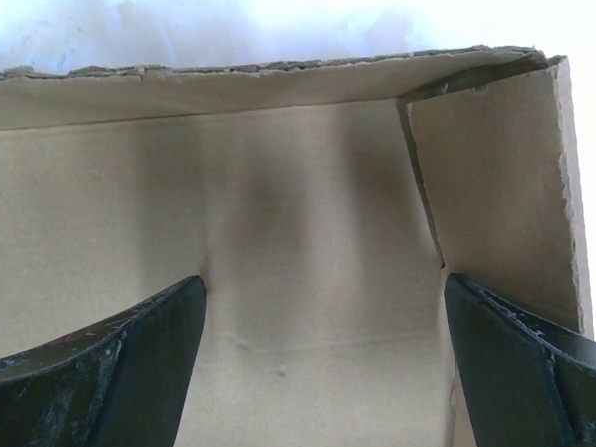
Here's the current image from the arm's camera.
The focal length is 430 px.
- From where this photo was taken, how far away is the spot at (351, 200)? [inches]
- 6.0 in
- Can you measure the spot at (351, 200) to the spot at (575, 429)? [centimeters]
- 9.8 cm
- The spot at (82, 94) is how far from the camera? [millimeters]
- 124 mm
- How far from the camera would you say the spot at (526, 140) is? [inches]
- 3.9 in
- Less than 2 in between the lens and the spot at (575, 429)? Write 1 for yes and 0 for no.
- 0
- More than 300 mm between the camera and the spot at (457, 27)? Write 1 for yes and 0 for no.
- 0
